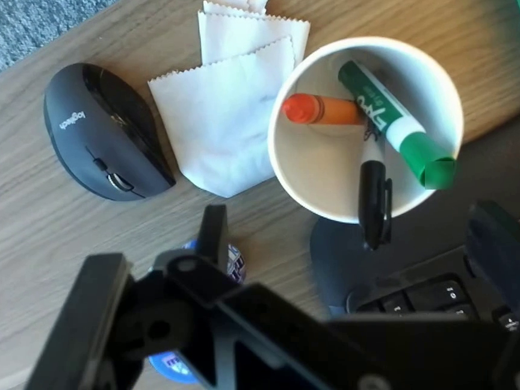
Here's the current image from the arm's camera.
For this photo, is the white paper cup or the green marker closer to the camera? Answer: The green marker
